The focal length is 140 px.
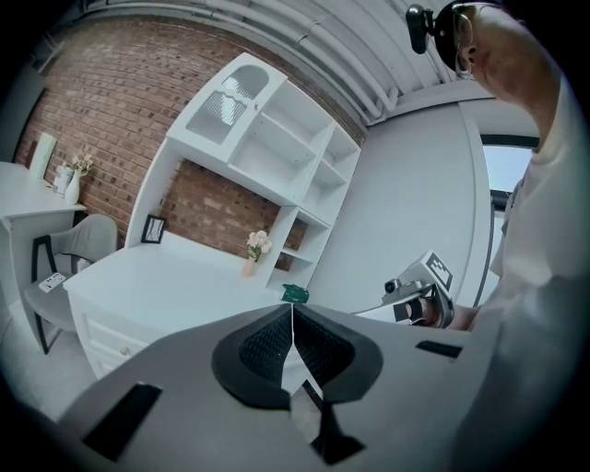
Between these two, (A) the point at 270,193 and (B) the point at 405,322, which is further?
(A) the point at 270,193

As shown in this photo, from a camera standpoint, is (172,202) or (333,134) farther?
(333,134)

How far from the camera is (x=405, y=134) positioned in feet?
3.047

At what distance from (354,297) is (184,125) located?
1361mm

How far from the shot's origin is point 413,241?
718 mm

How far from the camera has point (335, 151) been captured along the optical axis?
101.7 centimetres

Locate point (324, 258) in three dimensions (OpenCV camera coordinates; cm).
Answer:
(28.8, 20.5, 124.9)

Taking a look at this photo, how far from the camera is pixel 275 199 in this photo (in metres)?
0.820

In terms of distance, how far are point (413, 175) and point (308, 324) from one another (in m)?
1.271

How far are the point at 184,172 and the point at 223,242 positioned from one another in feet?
1.674

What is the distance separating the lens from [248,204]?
0.907m

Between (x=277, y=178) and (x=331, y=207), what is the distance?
0.423 m

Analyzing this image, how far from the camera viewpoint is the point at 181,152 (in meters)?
0.541

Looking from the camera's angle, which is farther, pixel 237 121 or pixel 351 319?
pixel 237 121

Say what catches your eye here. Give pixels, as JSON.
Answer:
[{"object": "arched cabinet door", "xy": [236, 94]}]

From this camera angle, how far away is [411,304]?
0.125 meters

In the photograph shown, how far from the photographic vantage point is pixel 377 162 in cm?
112.0

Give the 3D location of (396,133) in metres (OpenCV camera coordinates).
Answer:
(1.031, -1.033, 1.007)
